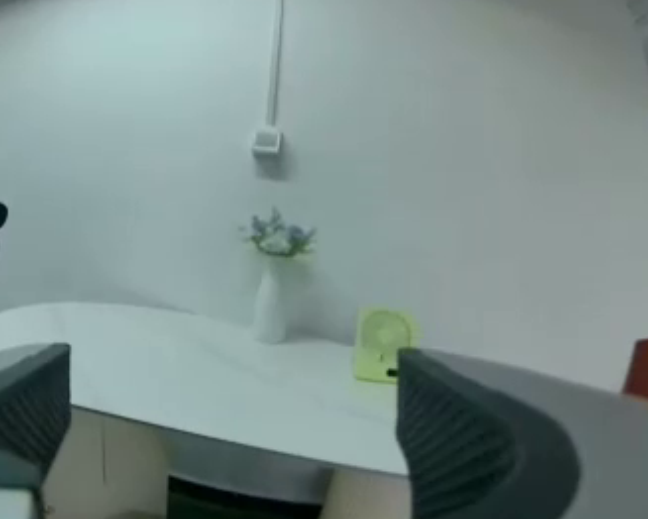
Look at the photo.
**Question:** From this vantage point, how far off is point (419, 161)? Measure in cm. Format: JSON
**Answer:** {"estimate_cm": 95.9}

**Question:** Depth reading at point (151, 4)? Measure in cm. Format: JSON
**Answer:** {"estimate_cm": 77.1}

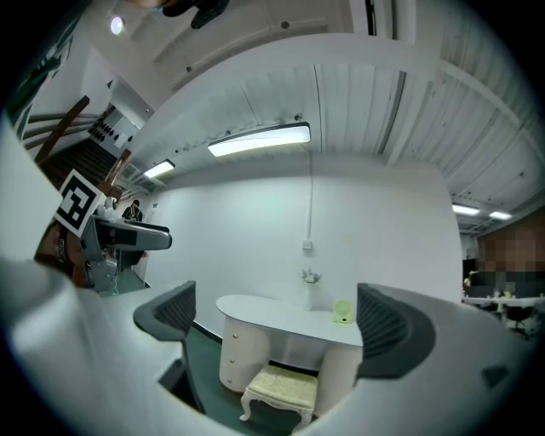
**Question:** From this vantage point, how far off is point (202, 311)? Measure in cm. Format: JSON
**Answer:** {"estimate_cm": 129.7}

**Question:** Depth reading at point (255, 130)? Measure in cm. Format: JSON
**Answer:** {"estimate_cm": 111.4}

